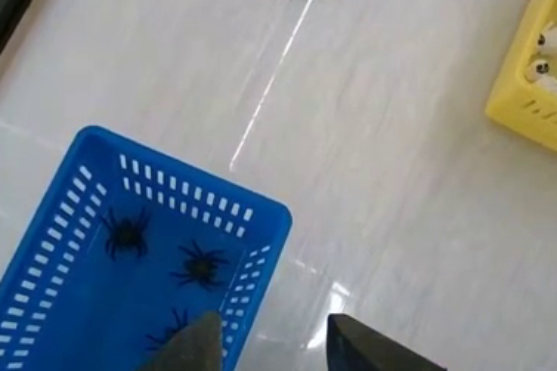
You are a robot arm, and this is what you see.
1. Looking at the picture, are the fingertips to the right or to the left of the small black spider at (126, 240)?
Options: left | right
right
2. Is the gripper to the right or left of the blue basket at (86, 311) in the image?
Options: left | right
right
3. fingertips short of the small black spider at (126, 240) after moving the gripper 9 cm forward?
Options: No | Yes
Yes
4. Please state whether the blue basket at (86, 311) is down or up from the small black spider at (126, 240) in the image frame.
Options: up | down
down
